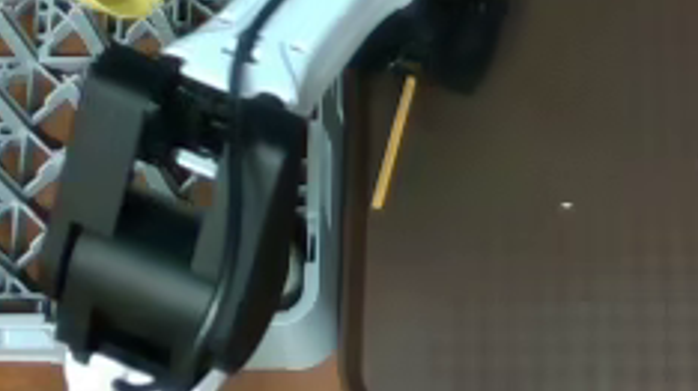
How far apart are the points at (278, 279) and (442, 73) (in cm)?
30.3
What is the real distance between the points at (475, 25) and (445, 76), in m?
0.040
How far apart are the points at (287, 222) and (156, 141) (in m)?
0.069
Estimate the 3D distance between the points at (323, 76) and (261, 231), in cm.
10.7
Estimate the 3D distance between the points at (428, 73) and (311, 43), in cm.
29.1
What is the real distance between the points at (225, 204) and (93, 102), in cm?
6.8
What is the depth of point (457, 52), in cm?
87.0
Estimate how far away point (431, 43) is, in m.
0.858
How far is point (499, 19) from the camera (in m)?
0.873
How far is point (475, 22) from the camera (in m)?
0.874
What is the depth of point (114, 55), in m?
0.562
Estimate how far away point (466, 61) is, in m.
0.868
